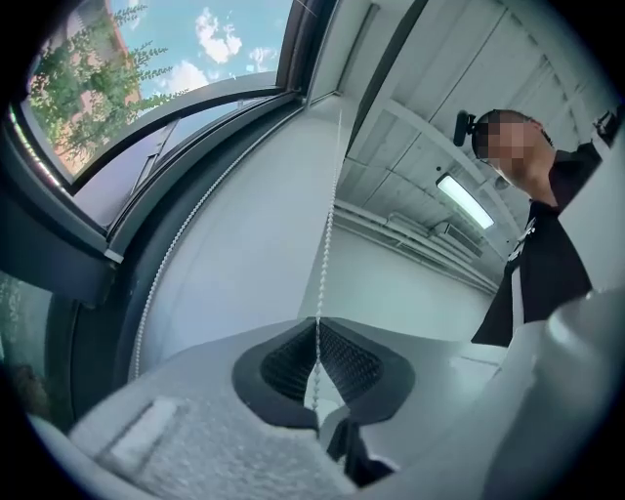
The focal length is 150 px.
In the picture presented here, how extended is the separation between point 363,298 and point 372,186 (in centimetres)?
144.0

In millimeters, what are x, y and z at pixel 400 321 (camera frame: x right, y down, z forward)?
(1257, 1041, 1764)

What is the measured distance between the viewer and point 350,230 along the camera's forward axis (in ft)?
6.938

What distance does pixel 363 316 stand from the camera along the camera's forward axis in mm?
1697

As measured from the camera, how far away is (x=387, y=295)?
187.0 cm

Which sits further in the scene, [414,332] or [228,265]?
[414,332]

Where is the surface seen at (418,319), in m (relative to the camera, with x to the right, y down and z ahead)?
(1.625, 1.095, 1.824)

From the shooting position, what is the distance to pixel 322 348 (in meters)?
0.095

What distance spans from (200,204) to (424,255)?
2766 mm

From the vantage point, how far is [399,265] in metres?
2.097

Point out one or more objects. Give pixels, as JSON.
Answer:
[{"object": "chain", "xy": [327, 226]}]

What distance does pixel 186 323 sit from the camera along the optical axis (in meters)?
0.156

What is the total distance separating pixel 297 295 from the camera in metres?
0.203

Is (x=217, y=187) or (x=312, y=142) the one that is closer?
(x=217, y=187)

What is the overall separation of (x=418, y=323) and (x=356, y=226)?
1775 millimetres

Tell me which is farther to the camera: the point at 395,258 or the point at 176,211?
the point at 395,258

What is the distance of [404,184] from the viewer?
1.516 m

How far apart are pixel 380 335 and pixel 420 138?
179.2 centimetres
